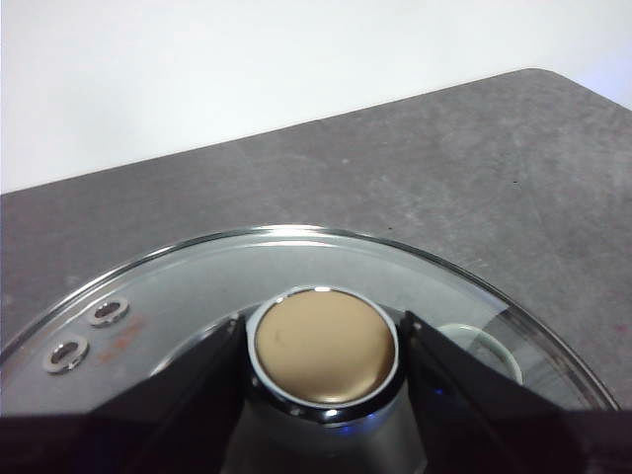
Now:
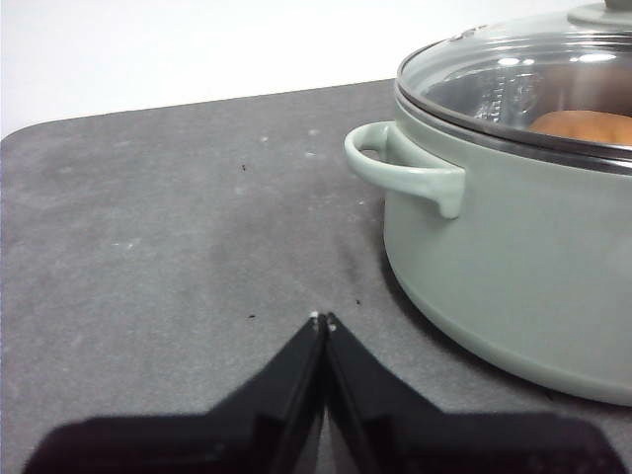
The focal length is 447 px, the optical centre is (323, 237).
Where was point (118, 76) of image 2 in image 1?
out of view
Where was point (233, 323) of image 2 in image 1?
out of view
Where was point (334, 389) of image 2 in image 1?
on the gripper
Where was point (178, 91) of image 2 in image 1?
out of view
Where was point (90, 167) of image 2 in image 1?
out of view
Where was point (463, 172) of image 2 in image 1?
out of view
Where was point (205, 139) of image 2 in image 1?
out of view
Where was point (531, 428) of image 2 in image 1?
on the gripper
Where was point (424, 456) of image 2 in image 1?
on the gripper
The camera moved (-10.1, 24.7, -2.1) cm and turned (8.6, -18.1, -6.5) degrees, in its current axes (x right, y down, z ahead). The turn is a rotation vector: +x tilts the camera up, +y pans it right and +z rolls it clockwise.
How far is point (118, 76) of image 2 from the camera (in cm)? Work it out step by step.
Same point in image 1: out of view, so can't triangulate
Depth by eye ≈ 67.5 cm
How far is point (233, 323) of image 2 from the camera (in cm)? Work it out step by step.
Same point in image 1: out of view, so can't triangulate
Depth by eye ≈ 29.8 cm
